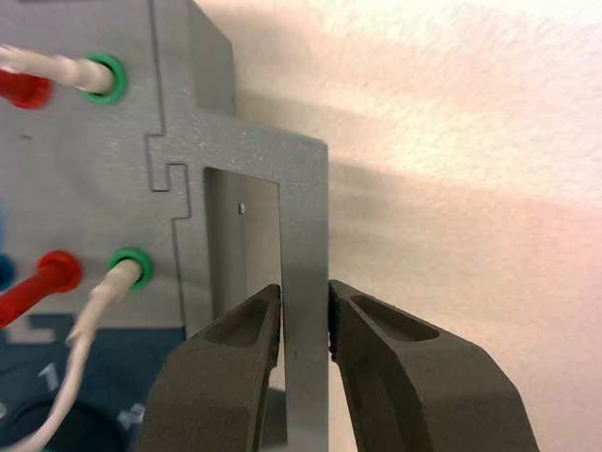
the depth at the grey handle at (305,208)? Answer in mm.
Approximately 121 mm

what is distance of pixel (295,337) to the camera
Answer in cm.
Approximately 12.8 cm

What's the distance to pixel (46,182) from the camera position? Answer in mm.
Approximately 118 mm

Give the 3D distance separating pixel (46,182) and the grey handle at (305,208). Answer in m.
Approximately 0.080 m

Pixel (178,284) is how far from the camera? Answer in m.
Approximately 0.125 m

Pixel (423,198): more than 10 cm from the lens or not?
Yep

